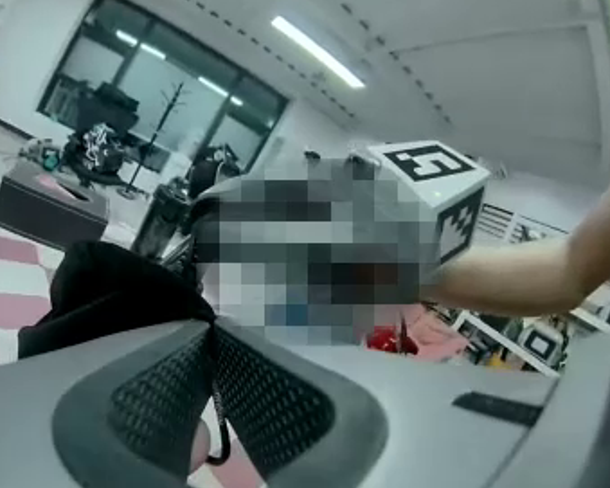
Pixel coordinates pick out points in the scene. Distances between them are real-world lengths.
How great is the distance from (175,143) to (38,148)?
6.350ft

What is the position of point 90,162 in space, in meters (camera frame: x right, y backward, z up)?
(-1.798, -1.764, 0.642)

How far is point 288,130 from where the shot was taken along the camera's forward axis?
4197mm

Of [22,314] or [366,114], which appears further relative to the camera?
[366,114]

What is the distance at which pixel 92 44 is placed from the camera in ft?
7.492

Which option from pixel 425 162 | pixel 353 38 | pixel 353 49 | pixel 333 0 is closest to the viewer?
pixel 425 162

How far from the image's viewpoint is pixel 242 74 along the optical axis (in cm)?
365.6

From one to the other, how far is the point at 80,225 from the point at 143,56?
3973 mm

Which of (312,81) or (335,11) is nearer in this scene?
(335,11)

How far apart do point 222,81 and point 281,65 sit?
3.218ft

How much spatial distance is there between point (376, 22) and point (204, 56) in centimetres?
259.4

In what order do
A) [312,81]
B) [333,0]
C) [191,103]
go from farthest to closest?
[312,81]
[191,103]
[333,0]

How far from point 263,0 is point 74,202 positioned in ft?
10.478

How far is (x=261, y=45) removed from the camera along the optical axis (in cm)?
331.0

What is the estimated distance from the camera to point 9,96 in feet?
5.885

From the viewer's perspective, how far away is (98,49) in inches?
93.03

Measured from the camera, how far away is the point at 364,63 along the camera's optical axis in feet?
9.045

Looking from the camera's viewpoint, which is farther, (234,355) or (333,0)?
(333,0)

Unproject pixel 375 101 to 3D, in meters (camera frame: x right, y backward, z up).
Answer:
(1.078, -3.605, 1.907)

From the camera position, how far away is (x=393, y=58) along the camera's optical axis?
8.501 feet

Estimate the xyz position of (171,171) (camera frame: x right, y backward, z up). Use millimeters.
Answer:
(-1832, -3396, 980)

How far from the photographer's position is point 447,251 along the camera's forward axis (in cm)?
19.0

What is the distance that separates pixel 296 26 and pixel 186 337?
113.62 inches
